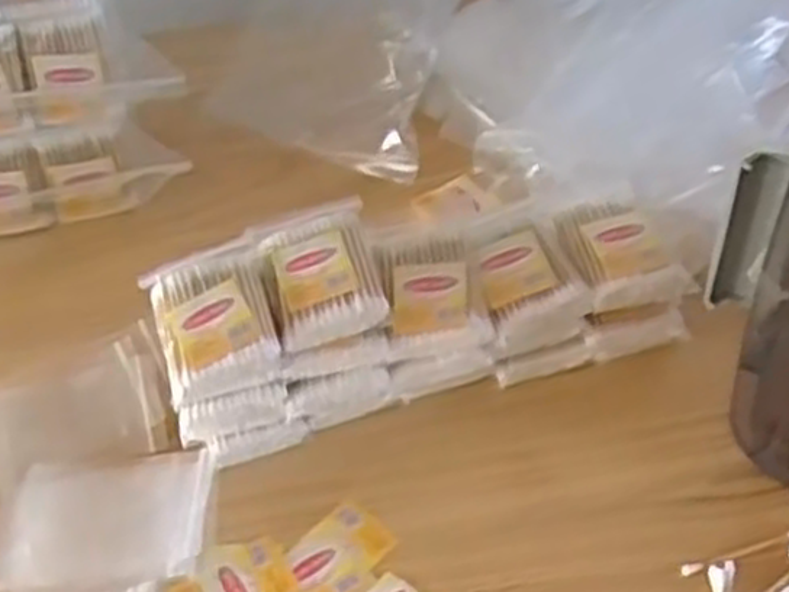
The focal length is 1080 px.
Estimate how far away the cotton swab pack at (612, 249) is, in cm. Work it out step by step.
Endpoints: (552, 213), (688, 287)
Actual size ~ 8.7 cm
Apparent size = sqrt((688 - 552)**2 + (287 - 213)**2) = 155 px
Distance = focal length * actual size / apparent size = 1080 * 8.7 / 155 = 60.6 cm
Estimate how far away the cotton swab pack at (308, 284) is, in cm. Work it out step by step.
Endpoints: (302, 211), (343, 338)
Actual size ~ 7.2 cm
Apparent size = sqrt((343 - 302)**2 + (338 - 211)**2) = 133 px
Distance = focal length * actual size / apparent size = 1080 * 7.2 / 133 = 58.5 cm
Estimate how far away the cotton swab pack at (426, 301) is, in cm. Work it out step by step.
Endpoints: (420, 225), (442, 355)
Actual size ~ 7.1 cm
Apparent size = sqrt((442 - 420)**2 + (355 - 225)**2) = 132 px
Distance = focal length * actual size / apparent size = 1080 * 7.1 / 132 = 58.1 cm
